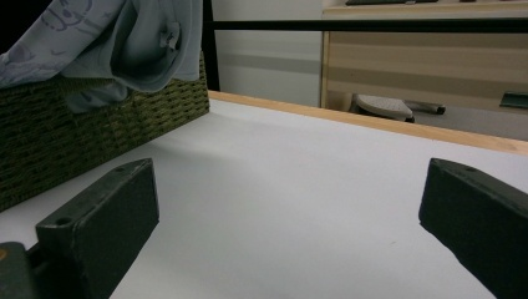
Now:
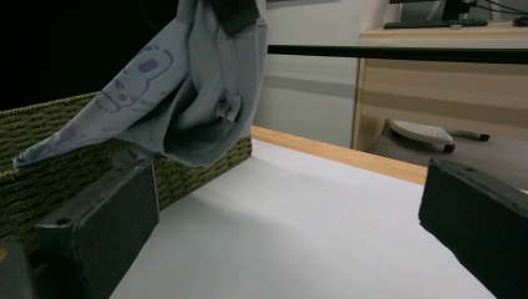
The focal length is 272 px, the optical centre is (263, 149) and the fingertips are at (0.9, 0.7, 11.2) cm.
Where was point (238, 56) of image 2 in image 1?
out of view
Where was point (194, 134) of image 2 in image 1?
[141, 66]
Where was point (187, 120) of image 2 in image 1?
[132, 45]
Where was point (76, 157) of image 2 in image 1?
[27, 93]
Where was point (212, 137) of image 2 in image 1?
[159, 69]
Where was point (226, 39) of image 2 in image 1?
out of view
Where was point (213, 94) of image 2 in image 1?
[152, 17]
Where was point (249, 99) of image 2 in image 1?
[185, 25]
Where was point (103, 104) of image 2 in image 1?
[49, 20]
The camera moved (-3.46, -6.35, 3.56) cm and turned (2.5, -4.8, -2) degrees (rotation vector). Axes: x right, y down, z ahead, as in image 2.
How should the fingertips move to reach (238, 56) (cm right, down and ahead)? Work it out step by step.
In image 1: out of view, so can't triangulate
Depth ≈ 19.4 cm
Right of the camera = (x - centre x) × depth / focal length = (238 - 263) × 19.4 / 272 = -1.8 cm
Down from the camera = (y - centre y) × depth / focal length = (56 - 149) × 19.4 / 272 = -6.6 cm
From the fingertips = (right, down, depth) - fingertips = (-1.8, -6.6, 19.4) - (0.9, 0.7, 11.2) = (-2.7, -7.3, 8.2) cm
Between the fingers? no
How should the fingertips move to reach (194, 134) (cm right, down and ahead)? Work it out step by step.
In image 1: (141, 66)
Lens distortion: small
Corrected for the turn = (141, 66) rotated by (-2.5, 4.8, 2) degrees = (171, 78)
Parallax in y = 78 - 134 = -56 px
Pixels from centre = 78 - 149 = -71 px
Depth = (focal length × move down - pixels from centre × move ahead) / parallax = (272 × (-6.35) - (-71) × 3.56) / (-56) = (-1727.2 - (-252.76)) / (-56) = -1474.44 / (-56) = 26.3 cm
Right of the camera = (x - centre x) × depth / focal length = (194 - 263) × 26.3 / 272 = -6.7 cm
Down from the camera = (y - centre y) × depth / focal length = (134 - 149) × 26.3 / 272 = -1.5 cm
From the fingertips = (right, down, depth) - fingertips = (-6.7, -1.5, 26.3) - (0.9, 0.7, 11.2) = (-7.6, -2.2, 15.1) cm
Between the fingers? no
